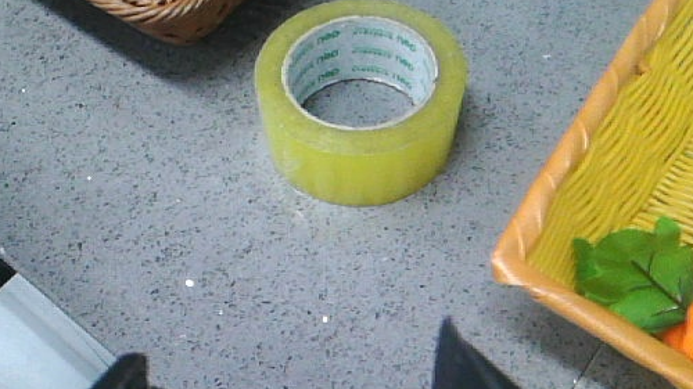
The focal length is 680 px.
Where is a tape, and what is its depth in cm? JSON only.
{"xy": [388, 43], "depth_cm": 39.1}
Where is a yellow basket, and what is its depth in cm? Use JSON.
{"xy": [641, 157], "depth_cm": 34.0}
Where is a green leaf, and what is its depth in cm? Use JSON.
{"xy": [638, 272], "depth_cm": 28.7}
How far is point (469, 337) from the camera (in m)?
0.328
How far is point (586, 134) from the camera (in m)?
0.305
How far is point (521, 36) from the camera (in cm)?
42.9
